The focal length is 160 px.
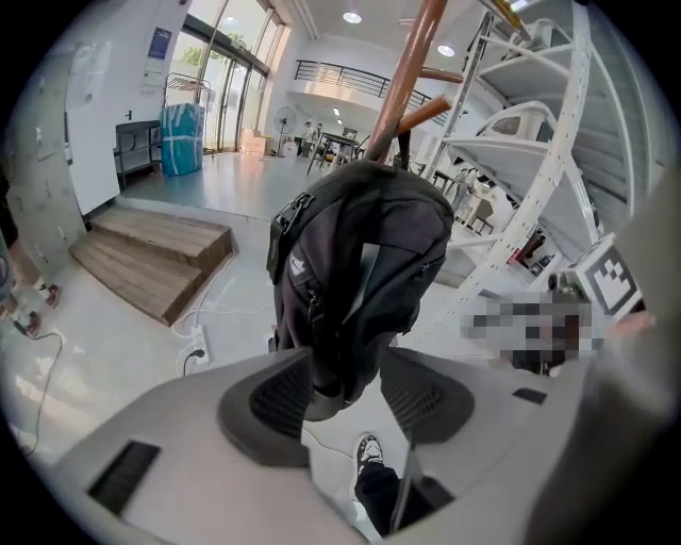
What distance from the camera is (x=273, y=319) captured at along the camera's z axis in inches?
30.25

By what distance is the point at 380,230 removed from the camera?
0.182m

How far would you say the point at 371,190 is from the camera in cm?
16.3

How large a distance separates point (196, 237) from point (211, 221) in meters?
0.202

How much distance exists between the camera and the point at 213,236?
0.832 metres

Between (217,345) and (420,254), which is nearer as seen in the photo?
(420,254)

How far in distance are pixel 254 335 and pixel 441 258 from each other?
0.798 metres

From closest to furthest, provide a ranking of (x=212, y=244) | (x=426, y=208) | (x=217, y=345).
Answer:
1. (x=426, y=208)
2. (x=217, y=345)
3. (x=212, y=244)

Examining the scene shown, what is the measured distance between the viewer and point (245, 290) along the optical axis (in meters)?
0.845

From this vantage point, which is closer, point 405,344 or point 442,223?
point 442,223

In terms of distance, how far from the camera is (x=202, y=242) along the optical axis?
772 mm

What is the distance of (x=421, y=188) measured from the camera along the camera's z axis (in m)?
0.181

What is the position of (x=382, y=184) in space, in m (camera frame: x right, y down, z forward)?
(0.045, -0.100, 0.171)

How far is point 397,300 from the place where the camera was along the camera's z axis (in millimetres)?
199

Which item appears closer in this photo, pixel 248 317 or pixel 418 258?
pixel 418 258

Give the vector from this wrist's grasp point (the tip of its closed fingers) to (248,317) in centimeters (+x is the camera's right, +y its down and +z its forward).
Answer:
(-49.1, 18.6, 61.8)

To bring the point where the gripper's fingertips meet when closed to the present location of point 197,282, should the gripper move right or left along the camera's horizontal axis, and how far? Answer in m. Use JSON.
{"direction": "left", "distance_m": 0.823}

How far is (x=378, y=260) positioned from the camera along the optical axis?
191 millimetres

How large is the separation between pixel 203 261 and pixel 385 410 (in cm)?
123.3

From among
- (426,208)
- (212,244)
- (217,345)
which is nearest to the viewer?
(426,208)

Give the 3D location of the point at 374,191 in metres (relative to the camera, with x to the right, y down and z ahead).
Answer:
(0.034, -0.088, 0.165)

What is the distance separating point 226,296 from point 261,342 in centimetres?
34.8

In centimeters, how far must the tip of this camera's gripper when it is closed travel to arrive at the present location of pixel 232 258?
119.6

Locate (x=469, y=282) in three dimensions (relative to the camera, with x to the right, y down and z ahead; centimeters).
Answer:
(33.5, 3.2, 36.1)

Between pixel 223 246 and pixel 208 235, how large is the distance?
12.7 centimetres

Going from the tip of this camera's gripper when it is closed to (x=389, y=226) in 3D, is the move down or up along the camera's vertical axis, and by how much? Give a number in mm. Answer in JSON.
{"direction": "up", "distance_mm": 107}

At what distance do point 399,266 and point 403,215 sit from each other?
63 mm
